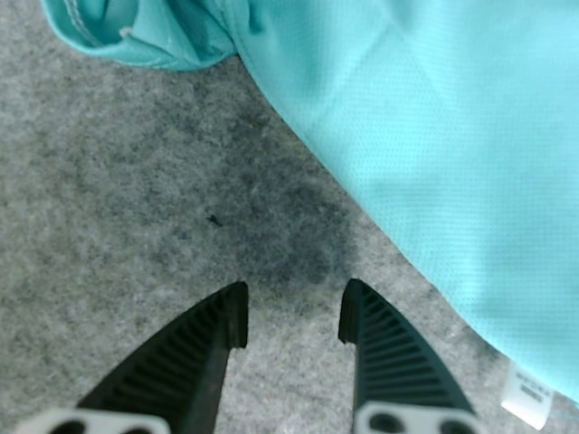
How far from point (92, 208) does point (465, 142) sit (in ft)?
0.40

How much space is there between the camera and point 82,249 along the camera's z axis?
13.0 centimetres

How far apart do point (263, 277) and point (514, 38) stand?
118 millimetres

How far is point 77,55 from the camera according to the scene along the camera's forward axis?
0.13m

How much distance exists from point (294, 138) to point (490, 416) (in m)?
0.11

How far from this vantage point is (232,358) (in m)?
0.13

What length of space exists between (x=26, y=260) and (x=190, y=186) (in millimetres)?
55

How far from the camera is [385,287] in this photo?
0.14 metres

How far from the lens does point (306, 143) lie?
0.443ft

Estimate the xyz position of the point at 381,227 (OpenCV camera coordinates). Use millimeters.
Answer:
(33, 5, 136)

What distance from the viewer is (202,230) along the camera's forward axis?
13.3 cm

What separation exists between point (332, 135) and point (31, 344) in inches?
4.53

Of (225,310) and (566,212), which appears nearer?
(225,310)

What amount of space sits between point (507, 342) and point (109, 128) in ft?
0.48

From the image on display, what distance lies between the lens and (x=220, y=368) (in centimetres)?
10.0

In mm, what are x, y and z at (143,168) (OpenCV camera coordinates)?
(-45, -14, 132)

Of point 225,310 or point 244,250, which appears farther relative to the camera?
point 244,250

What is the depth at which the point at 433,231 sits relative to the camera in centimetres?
13.5

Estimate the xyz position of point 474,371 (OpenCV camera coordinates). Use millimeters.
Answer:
(64, 53, 139)

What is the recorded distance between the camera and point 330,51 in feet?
0.43

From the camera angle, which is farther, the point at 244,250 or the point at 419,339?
the point at 244,250
